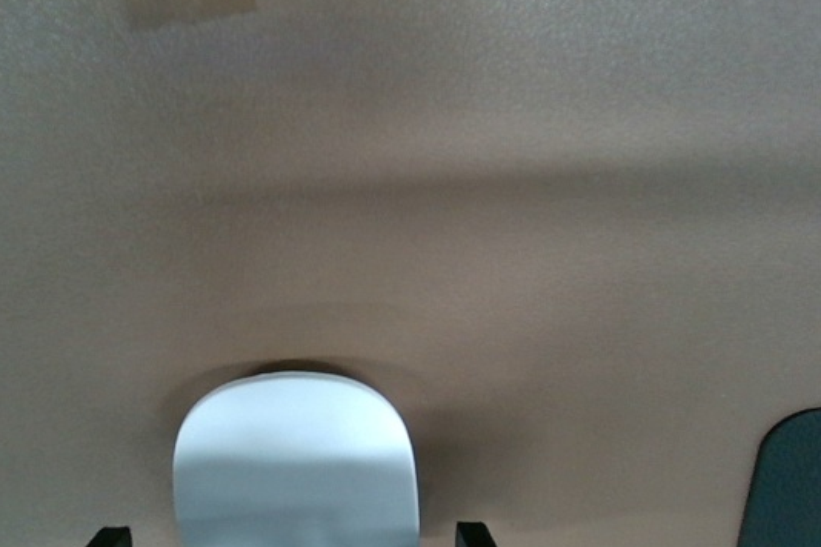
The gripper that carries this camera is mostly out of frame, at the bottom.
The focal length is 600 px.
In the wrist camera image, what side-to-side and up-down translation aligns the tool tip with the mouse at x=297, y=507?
Right by 1 mm / up by 16 mm.

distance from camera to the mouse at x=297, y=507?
About 147 mm.

